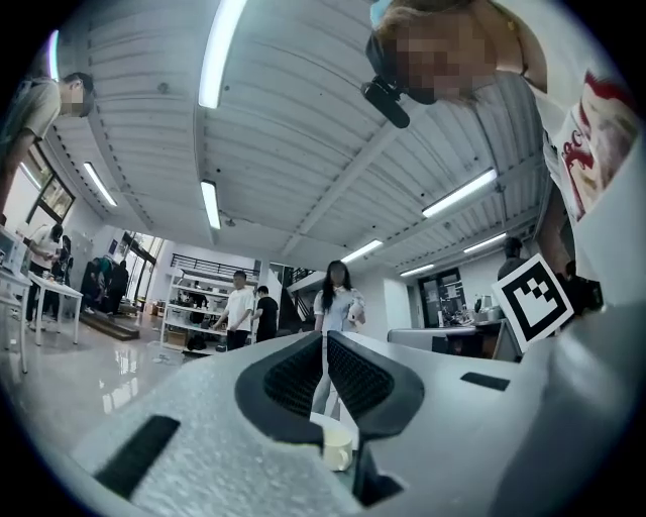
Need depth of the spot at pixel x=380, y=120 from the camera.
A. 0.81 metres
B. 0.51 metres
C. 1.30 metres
C

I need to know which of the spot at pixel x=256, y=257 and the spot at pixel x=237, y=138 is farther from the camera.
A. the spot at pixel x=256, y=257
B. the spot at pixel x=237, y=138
A

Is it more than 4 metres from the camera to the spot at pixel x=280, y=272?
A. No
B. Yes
B

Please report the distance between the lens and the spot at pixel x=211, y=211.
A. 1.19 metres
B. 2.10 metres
B

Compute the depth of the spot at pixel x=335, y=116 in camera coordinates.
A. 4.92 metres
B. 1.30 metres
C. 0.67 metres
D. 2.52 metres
B

